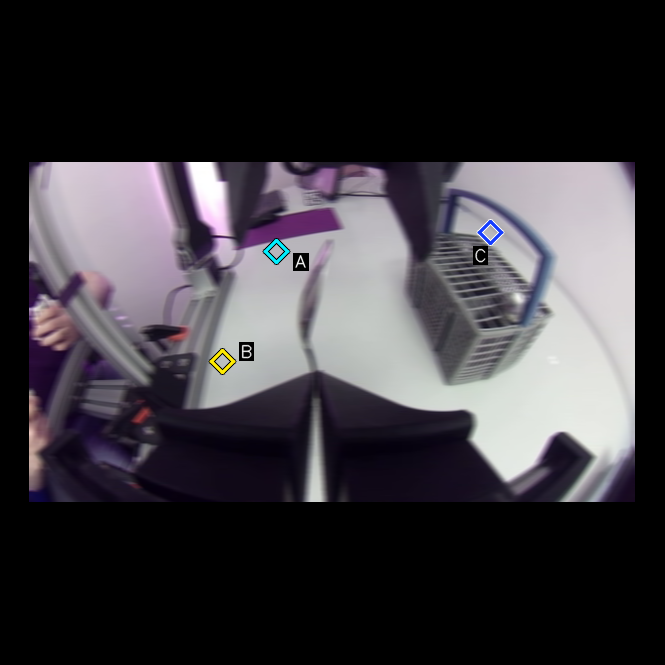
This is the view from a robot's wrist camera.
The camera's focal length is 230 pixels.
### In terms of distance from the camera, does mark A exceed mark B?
yep

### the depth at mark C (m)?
0.589

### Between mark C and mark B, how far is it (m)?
0.874

